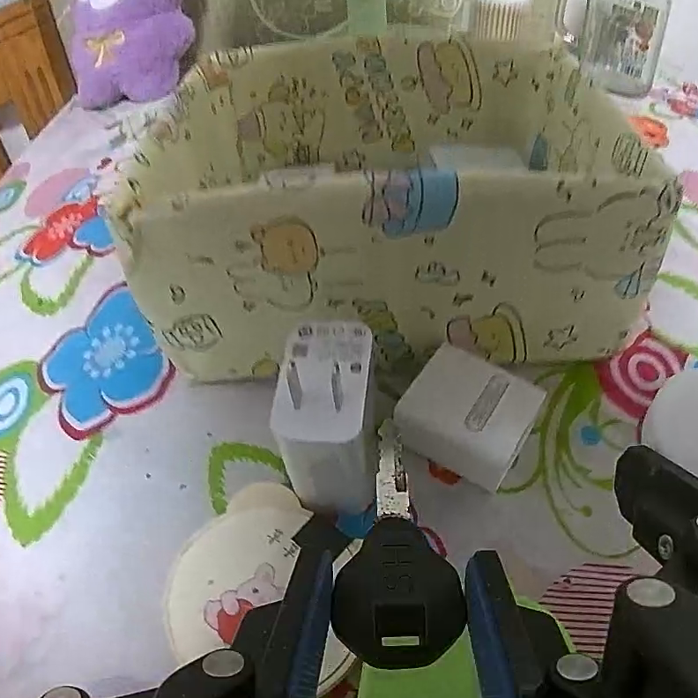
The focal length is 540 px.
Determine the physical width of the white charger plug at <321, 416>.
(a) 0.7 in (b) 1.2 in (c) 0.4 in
(b)
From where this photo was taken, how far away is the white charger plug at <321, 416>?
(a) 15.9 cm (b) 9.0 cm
(a)
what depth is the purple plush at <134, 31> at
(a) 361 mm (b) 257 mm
(a)
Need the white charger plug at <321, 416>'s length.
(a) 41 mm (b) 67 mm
(b)
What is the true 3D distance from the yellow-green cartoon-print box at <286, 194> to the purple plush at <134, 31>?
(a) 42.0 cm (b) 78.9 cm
(a)
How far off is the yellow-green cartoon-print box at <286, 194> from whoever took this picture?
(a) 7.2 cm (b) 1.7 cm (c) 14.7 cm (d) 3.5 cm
(c)
